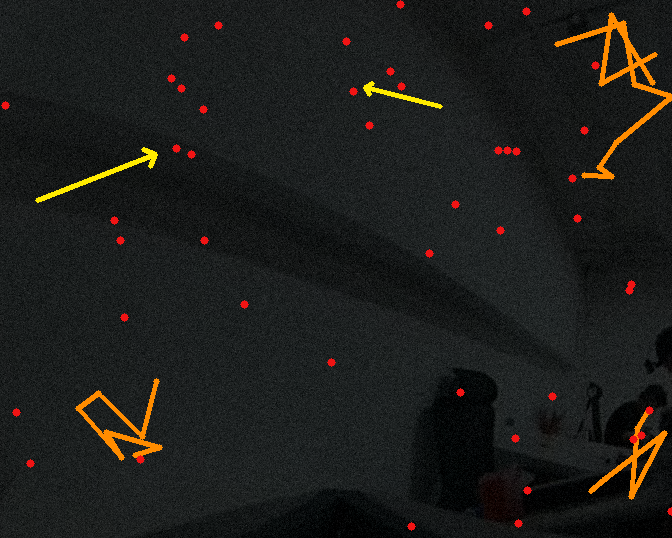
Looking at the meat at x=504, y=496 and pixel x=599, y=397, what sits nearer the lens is the meat at x=504, y=496.
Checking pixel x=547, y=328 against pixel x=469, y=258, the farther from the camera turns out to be pixel x=547, y=328.
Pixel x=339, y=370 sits 33.7 inches from the camera.
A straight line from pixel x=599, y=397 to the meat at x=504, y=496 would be 119.6 inches long.
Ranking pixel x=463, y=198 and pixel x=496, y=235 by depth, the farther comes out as pixel x=496, y=235.
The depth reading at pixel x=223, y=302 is 26.8 inches.
